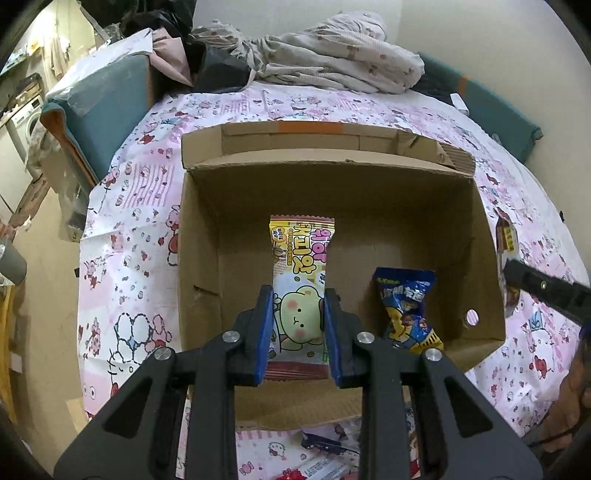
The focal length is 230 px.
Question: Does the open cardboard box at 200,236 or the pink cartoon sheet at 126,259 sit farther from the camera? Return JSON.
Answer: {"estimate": "pink cartoon sheet"}

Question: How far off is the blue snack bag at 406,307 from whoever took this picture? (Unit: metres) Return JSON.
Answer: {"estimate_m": 0.197}

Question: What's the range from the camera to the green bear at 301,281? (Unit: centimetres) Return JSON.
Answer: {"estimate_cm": 11.5}

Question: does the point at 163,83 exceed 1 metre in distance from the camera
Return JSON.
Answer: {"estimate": false}

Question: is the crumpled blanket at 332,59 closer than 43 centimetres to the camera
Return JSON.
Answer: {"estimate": false}

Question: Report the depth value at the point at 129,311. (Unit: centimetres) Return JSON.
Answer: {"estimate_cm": 21.2}

